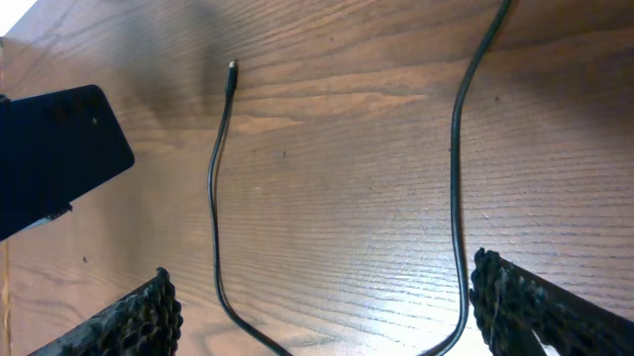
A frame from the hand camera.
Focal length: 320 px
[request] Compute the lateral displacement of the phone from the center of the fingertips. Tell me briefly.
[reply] Something like 7.2 inches left.
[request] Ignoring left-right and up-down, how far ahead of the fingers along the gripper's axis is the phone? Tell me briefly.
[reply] Close to 5.8 inches.
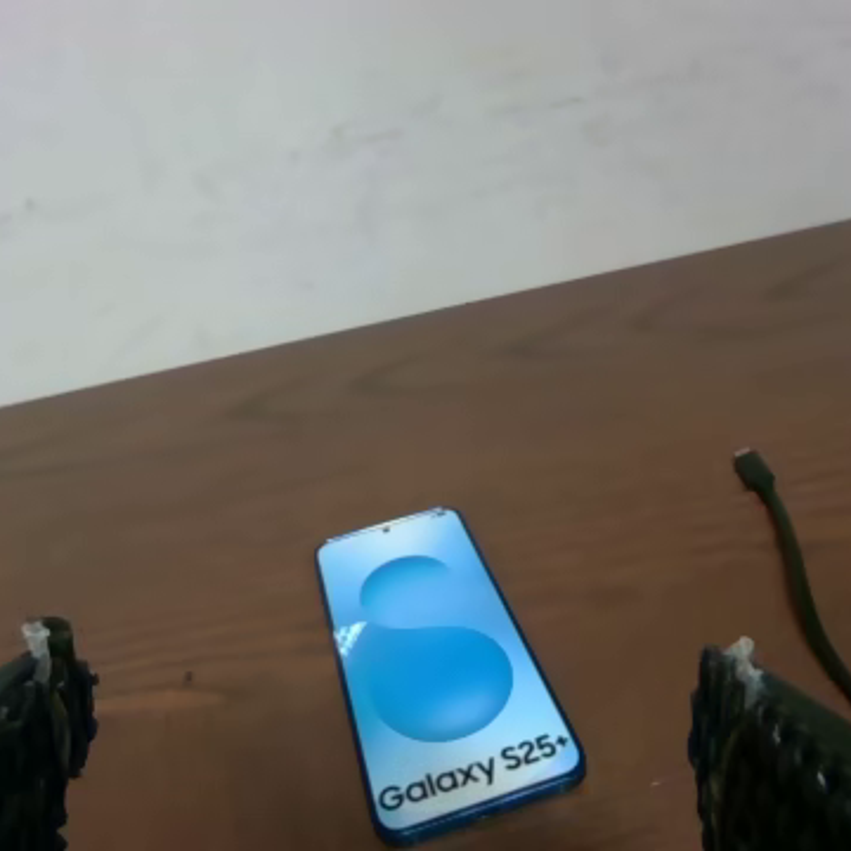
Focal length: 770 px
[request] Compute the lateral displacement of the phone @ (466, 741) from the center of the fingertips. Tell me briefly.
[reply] Something like 1.0 inches right.
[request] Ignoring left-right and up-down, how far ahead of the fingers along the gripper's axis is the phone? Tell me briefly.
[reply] Close to 4.9 inches.
